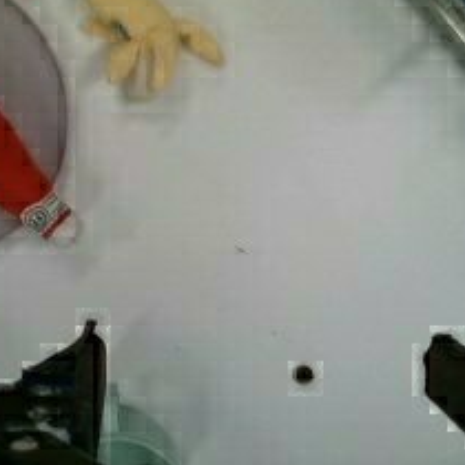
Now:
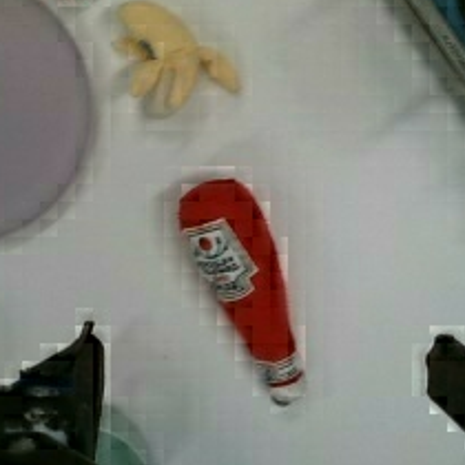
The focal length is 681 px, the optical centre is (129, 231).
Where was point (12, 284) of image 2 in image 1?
[4, 294]
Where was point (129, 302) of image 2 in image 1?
[132, 299]
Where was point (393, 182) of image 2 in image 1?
[397, 138]
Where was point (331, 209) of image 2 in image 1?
[335, 174]
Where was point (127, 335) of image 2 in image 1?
[132, 334]
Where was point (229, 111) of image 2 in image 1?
[213, 84]
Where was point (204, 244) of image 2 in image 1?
moved
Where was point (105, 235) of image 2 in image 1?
[97, 231]
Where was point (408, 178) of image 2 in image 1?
[413, 132]
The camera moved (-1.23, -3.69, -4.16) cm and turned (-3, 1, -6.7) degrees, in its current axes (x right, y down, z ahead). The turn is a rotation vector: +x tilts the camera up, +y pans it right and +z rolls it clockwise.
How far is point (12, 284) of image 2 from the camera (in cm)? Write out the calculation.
Match in image 1: (4, 294)
Lens distortion: small
Without the rotation = (4, 294) rotated by (3, -1, 6.7) degrees = (-12, 243)
Parallax in y = 243 - 284 = -41 px
Pixels from centre = 243 - 231 = 12 px
Depth = (focal length * move down - pixels from centre * move ahead) / parallax = (681 * (-3.69) - 12 * (-4.16)) / (-41) = (-2512.89 - (-49.92)) / (-41) = -2462.97 / (-41) = 60.1 cm
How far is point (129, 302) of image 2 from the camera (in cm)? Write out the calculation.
Match in image 1: (132, 299)
Lens distortion: small
Without the rotation = (132, 299) rotated by (3, -1, 6.7) degrees = (114, 262)
Parallax in y = 262 - 302 = -40 px
Pixels from centre = 262 - 231 = 31 px
Depth = (focal length * move down - pixels from centre * move ahead) / parallax = (681 * (-3.69) - 31 * (-4.16)) / (-40) = (-2512.89 - (-128.96)) / (-40) = -2383.93 / (-40) = 59.6 cm
